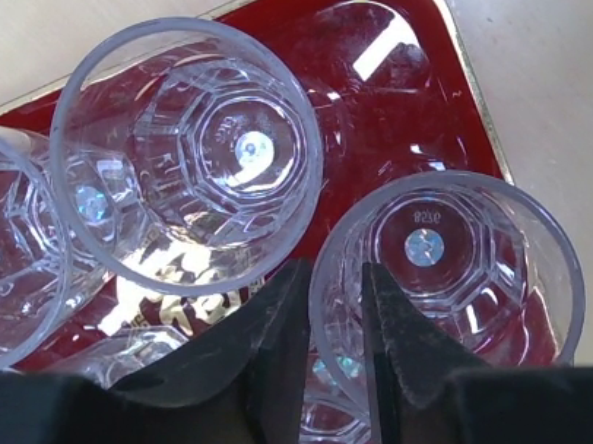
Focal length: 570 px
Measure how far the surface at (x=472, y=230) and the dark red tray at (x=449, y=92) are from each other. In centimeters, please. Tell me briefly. My estimate is 5 centimetres.
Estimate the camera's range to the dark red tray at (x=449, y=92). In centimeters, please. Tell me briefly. Approximately 18 centimetres.
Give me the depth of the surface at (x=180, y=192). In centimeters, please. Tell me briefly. 19 centimetres from the camera.
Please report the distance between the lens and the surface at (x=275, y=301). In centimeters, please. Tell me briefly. About 12 centimetres from the camera.
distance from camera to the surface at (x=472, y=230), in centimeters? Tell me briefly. I'd say 19 centimetres.
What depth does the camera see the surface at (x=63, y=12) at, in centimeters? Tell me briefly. Estimated at 21 centimetres.
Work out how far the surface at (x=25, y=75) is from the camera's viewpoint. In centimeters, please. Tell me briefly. Approximately 21 centimetres.
